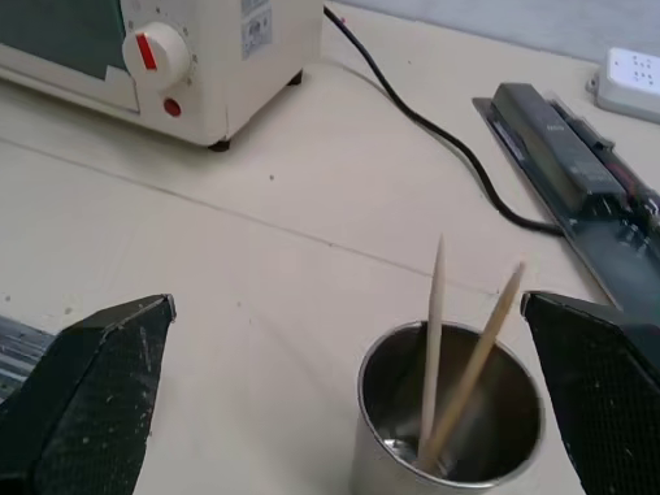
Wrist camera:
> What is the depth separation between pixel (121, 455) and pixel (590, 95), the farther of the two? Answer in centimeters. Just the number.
48.1
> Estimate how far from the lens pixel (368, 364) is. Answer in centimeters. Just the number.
17.7
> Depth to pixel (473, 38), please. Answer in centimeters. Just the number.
60.9
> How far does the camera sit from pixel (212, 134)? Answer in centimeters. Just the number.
35.4
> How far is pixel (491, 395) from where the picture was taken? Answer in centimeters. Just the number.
18.9
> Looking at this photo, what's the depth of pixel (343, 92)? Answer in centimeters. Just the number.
49.6
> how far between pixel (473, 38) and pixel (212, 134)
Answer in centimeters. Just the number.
39.3
